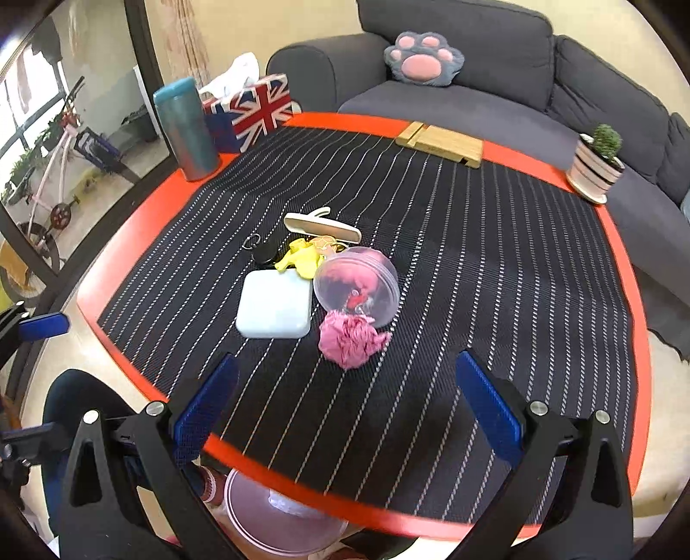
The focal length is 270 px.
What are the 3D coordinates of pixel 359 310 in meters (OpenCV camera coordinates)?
(0.009, 0.021, 0.178)

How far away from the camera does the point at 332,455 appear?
14.2 centimetres

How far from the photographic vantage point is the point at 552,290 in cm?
19.8

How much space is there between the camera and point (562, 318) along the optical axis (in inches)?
7.15

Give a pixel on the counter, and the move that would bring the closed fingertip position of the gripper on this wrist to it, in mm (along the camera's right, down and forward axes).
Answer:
(142, 254), offset (-251, -67, 130)

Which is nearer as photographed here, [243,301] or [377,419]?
[377,419]

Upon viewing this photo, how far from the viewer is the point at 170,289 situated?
22.5 centimetres

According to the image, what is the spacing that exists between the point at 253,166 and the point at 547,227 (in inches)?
15.73

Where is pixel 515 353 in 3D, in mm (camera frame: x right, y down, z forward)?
(134, 58, 171)

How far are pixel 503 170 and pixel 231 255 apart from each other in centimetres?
37.9

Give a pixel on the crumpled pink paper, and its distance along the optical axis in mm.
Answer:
(350, 338), 157 mm

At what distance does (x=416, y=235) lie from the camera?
24.0 cm

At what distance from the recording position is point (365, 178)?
0.30m

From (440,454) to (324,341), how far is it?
0.357ft

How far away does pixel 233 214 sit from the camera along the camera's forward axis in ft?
0.92

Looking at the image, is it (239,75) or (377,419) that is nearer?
(377,419)

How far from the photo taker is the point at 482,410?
80mm

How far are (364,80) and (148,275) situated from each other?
79.0cm

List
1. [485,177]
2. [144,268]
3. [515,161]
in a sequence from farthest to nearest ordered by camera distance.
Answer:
1. [515,161]
2. [485,177]
3. [144,268]
